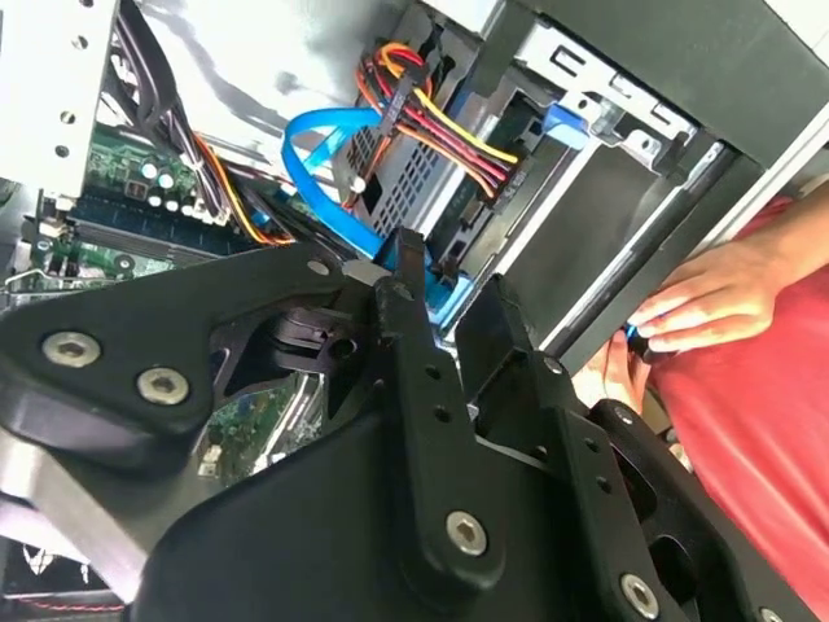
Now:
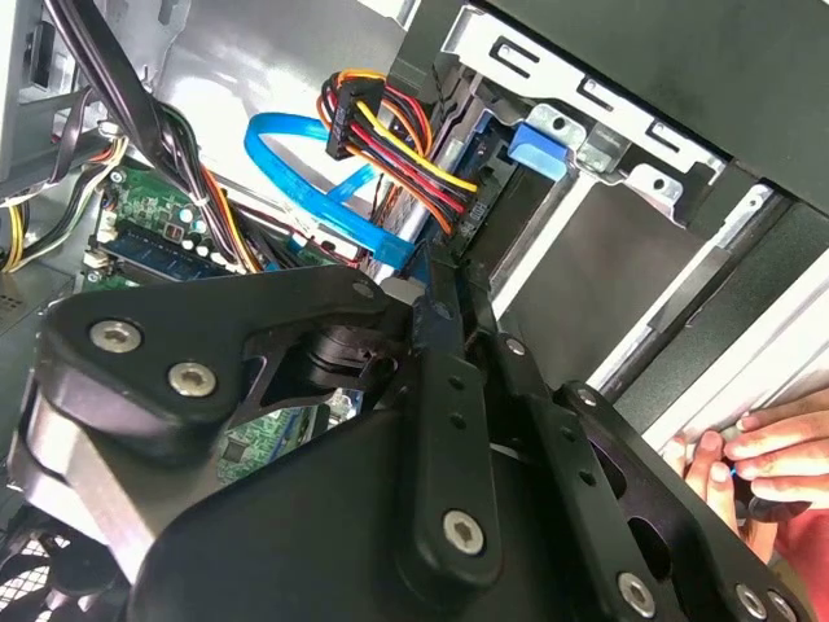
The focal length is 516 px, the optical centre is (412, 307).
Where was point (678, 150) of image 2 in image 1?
[669, 123]
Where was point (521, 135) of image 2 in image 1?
[553, 114]
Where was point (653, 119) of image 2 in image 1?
[657, 102]
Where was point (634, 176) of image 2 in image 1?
[629, 140]
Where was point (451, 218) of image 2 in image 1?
[496, 185]
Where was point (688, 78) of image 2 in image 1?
[687, 74]
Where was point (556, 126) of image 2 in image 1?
[580, 106]
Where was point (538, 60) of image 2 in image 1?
[584, 63]
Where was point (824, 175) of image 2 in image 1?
[759, 136]
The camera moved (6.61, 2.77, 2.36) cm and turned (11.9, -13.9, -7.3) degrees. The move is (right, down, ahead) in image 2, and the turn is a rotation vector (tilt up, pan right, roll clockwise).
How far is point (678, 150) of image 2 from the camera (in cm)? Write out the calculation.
Match in image 1: (669, 123)
Lens distortion: small
Without the rotation = (669, 123) rotated by (-11.9, 13.9, 7.3) degrees = (850, 262)
Shift in x = 850 - 678 = 172 px
Pixels from centre = 850 - 412 = 438 px
Depth = (focal length · move right - pixels from centre · move ahead) / shift = (516 · 6.61 - 438 · 2.36) / 172 = (3410.76 - 1033.68) / 172 = 2377.08 / 172 = 13.8 cm
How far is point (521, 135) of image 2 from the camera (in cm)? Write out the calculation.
Match in image 1: (553, 114)
Lens distortion: small
Without the rotation = (553, 114) rotated by (-11.9, 13.9, 7.3) degrees = (707, 244)
Shift in x = 707 - 521 = 186 px
Pixels from centre = 707 - 412 = 295 px
Depth = (focal length · move right - pixels from centre · move ahead) / shift = (516 · 6.61 - 295 · 2.36) / 186 = (3410.76 - 696.2) / 186 = 2714.56 / 186 = 14.6 cm
